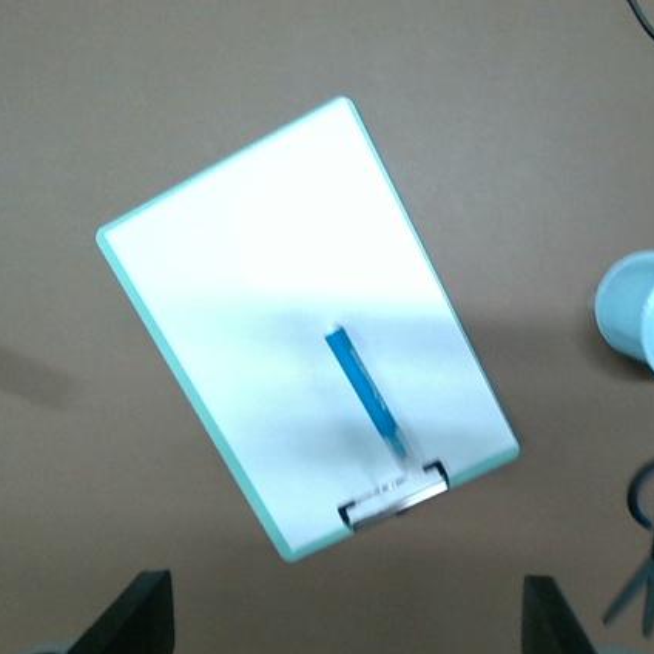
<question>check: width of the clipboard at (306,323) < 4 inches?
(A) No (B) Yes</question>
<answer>(A)</answer>
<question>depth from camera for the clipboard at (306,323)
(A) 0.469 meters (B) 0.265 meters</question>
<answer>(A)</answer>
